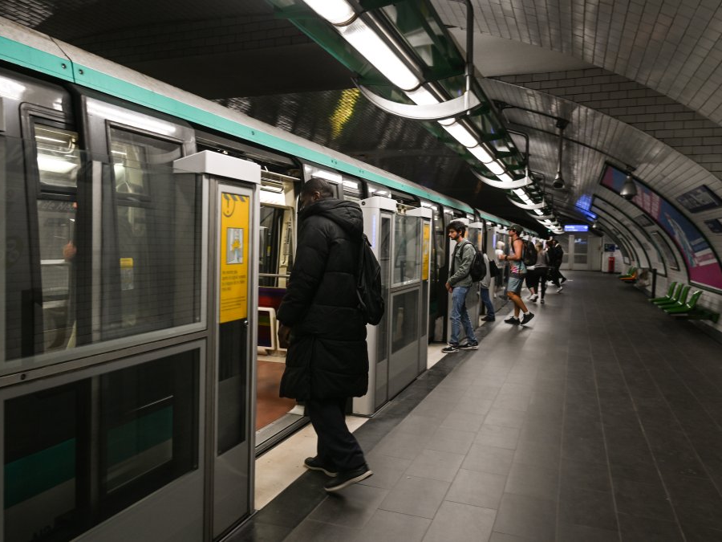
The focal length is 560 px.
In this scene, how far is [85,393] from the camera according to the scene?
191 centimetres

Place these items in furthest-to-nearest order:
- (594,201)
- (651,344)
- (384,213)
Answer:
1. (594,201)
2. (651,344)
3. (384,213)

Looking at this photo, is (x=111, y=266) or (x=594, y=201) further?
(x=594, y=201)

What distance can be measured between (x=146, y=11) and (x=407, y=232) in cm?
356

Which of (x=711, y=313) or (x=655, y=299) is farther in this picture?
(x=655, y=299)

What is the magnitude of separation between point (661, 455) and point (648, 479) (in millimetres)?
548

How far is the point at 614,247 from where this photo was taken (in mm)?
36847

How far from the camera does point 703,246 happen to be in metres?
9.94

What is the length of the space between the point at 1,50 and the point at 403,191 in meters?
5.15

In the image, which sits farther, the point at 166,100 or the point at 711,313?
the point at 711,313

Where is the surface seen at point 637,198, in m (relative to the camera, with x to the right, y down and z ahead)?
(5.68, -1.49, 12.14)

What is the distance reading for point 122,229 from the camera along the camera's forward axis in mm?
2052

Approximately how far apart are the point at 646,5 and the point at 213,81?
4.72 meters

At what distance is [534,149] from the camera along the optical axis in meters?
12.0

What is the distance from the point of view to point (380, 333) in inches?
197

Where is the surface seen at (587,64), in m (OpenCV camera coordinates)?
(2.69, -2.46, 6.97)

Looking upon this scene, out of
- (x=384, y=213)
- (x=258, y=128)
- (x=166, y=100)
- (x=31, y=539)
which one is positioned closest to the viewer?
(x=31, y=539)

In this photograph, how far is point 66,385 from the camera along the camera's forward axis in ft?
5.98

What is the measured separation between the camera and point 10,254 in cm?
157

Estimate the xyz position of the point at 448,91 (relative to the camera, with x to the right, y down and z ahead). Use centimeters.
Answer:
(73, -152, 483)

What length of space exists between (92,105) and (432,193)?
23.2ft

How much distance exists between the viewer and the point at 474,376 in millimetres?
6438

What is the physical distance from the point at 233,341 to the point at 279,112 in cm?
708
